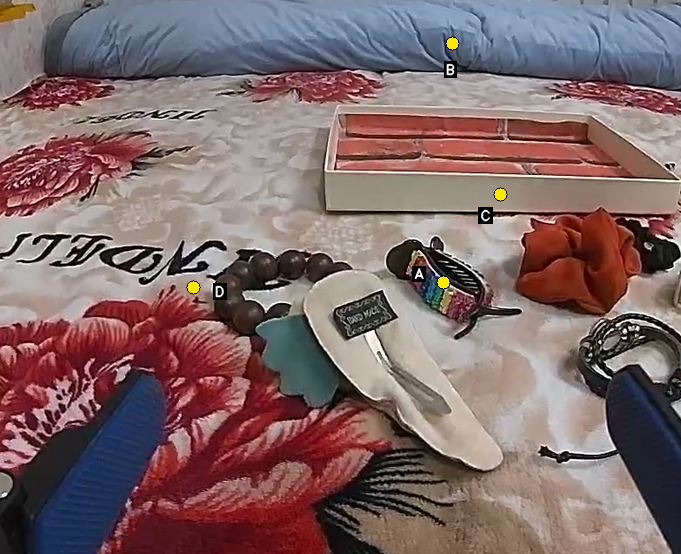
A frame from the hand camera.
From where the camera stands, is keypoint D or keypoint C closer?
keypoint D
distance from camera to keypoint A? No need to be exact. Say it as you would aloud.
thirty-two centimetres
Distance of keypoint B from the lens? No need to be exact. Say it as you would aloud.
ninety-nine centimetres
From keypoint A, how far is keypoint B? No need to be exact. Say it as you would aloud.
eighty-four centimetres
